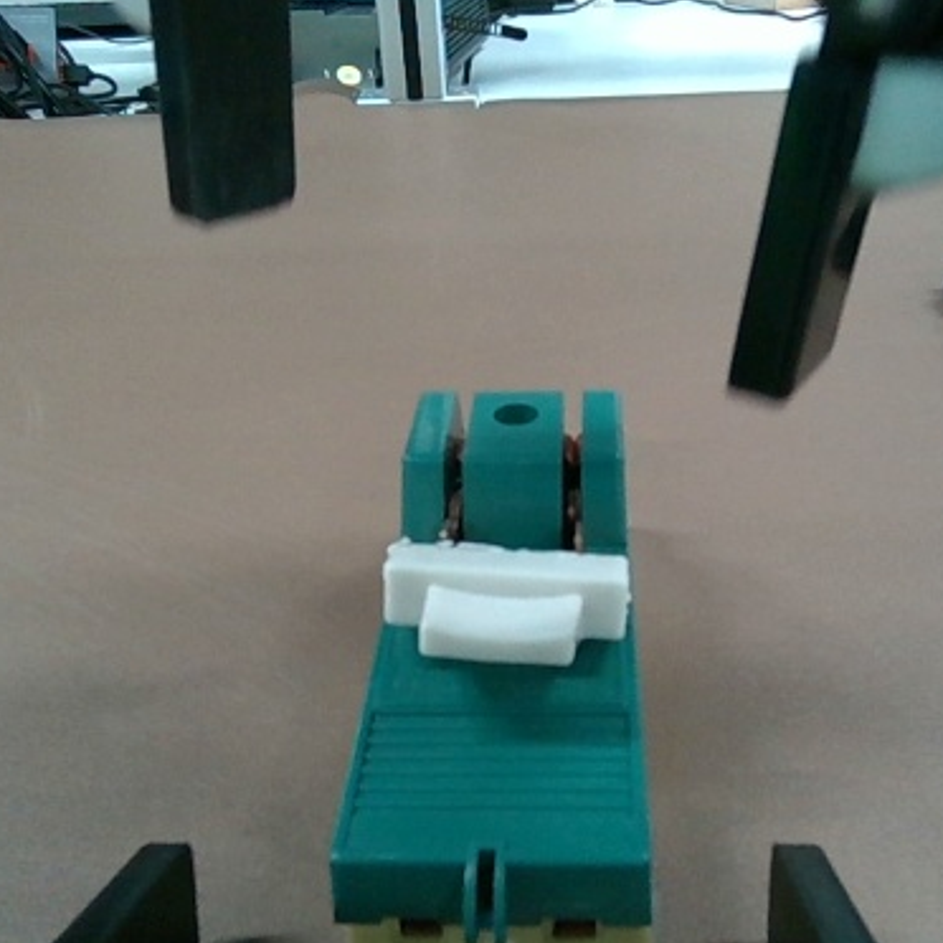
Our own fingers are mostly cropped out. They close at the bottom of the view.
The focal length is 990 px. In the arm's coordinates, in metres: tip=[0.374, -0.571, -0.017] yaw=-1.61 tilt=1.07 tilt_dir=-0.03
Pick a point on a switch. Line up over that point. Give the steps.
Switch: pixel (498, 703)
Going straight down, the gripper lands at: (481, 904)
Offset right in the picture ≈ 0.005 m
Offset up in the picture ≈ 0.008 m
Picture right, in the arm's axes = (cos(yaw), sin(yaw)) = (cos(-1.61), sin(-1.61)) = (-0.039, -0.999)
Picture up, in the arm's axes = (-sin(yaw), cos(yaw)) = (0.999, -0.039)
Move = offset right × picture right + offset up × picture up = 0.005 × (-0.039, -0.999) + 0.008 × (0.999, -0.039) = (0.008, -0.005) m
Goal = tip + move = (0.374, -0.571) + (0.008, -0.005) = (0.382, -0.576) m
Distance to move = √(0.008² + (-0.005)²) = 0.009 m
Lined up before the move (within 0.02 m)? 0.009 < 0.02, so yes
